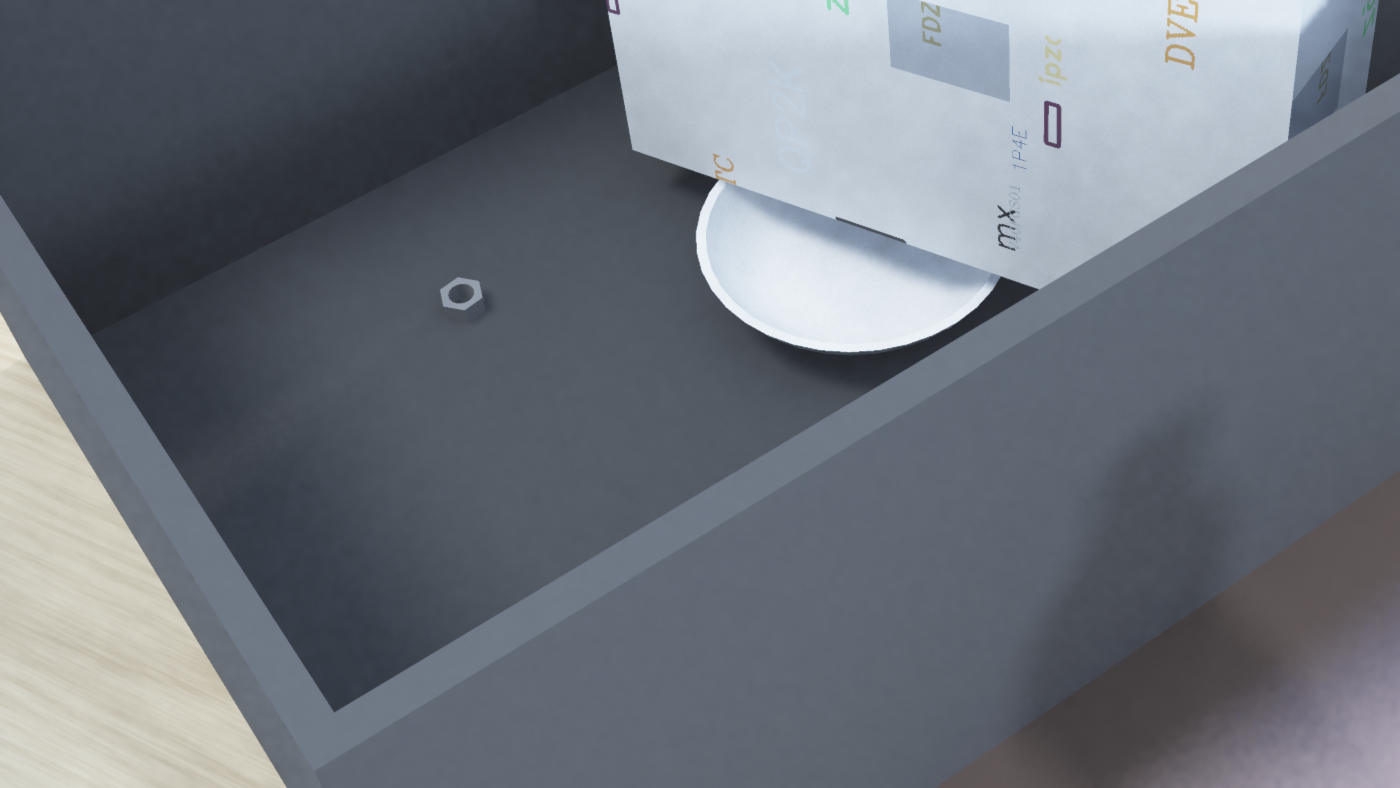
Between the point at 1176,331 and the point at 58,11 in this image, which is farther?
the point at 58,11

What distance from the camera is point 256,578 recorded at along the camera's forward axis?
1.910 feet

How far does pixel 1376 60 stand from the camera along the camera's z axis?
0.617 m

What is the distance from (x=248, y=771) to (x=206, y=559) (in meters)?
0.182

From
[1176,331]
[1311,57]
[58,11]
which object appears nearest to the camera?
[1176,331]

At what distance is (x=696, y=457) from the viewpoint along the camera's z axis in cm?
59.6

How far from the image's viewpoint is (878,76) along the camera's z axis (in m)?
0.563

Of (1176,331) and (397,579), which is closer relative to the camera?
(1176,331)

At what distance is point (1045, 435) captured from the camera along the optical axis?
431 millimetres

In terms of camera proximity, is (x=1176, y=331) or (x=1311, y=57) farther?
(x=1311, y=57)

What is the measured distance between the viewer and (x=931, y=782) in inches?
20.47

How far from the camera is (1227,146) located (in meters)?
0.506

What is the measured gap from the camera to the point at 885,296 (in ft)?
2.050

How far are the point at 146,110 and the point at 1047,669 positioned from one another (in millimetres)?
317

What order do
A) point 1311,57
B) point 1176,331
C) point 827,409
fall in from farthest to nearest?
1. point 827,409
2. point 1311,57
3. point 1176,331

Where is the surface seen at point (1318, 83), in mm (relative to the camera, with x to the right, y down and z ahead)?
(156, -78, 499)

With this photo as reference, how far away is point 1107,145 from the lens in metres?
0.529

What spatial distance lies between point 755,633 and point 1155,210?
193 mm

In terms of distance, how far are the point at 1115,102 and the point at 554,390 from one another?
198 millimetres

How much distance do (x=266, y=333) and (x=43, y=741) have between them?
15.2cm

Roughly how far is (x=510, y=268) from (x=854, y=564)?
0.865 feet

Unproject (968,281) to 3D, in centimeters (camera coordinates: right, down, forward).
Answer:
(8.4, -3.5, 61.8)

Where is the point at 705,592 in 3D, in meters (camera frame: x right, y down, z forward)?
(0.001, 0.039, 0.390)
